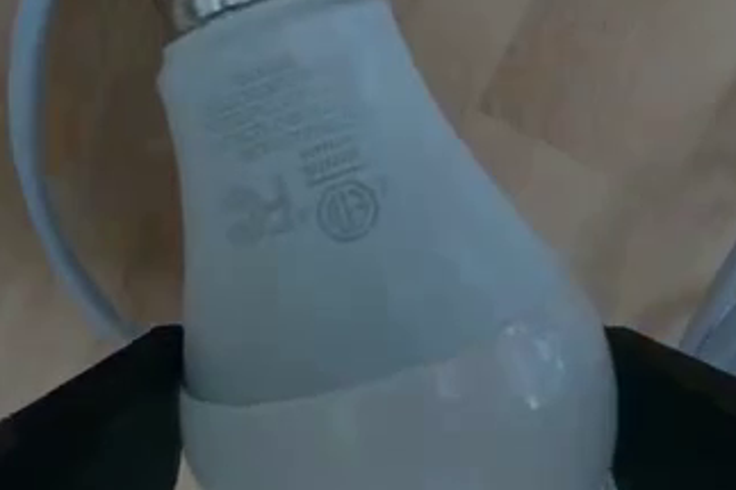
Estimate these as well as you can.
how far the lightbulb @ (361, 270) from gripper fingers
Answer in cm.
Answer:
Roughly 2.9 centimetres.
